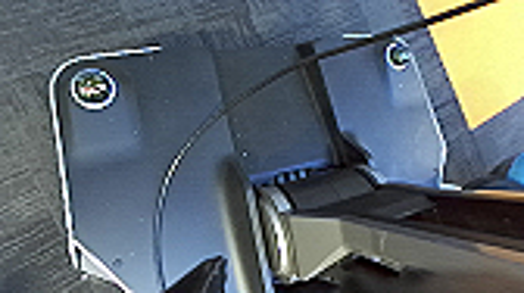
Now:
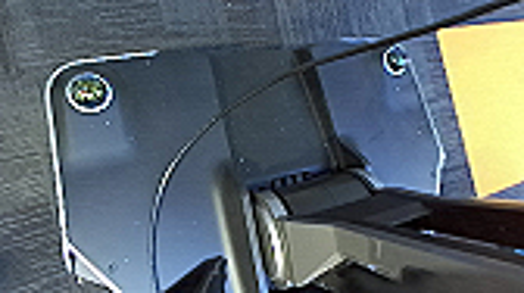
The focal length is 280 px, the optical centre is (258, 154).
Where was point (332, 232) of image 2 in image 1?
[338, 226]
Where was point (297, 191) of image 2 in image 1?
[301, 186]
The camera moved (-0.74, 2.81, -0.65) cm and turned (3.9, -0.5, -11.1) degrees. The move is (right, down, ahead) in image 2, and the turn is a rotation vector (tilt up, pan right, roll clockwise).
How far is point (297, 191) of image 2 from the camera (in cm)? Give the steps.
Match in image 1: (301, 186)
Lens distortion: small
Without the rotation = (301, 186) rotated by (-3.9, 0.5, 11.1) degrees = (295, 213)
Disparity in y = 213 − 191 = 22 px
Pixels from centre = 213 − 154 = 59 px
Depth = (focal length × move down − pixels from centre × move ahead) ÷ disparity = (280 × 2.81 − 59 × (-0.65)) ÷ 22 = (786.8 − (-38.35)) ÷ 22 = 825.15 ÷ 22 = 37.5 cm
